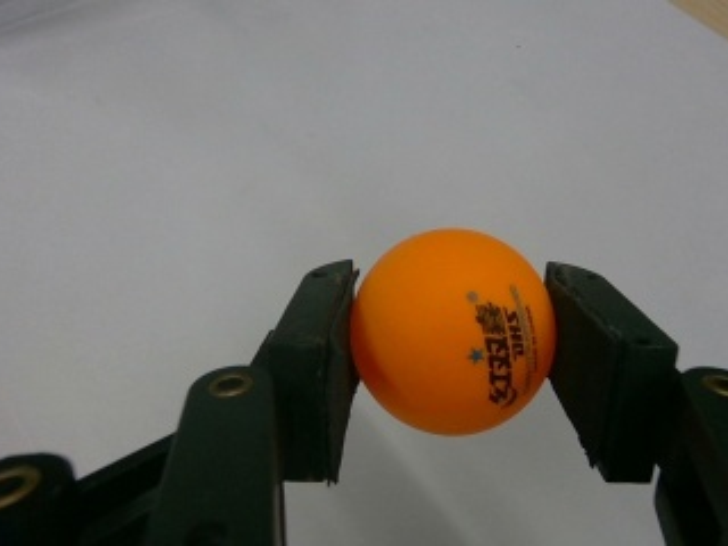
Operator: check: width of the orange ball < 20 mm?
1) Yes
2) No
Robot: 2
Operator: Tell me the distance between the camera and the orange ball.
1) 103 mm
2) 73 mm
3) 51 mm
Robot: 2
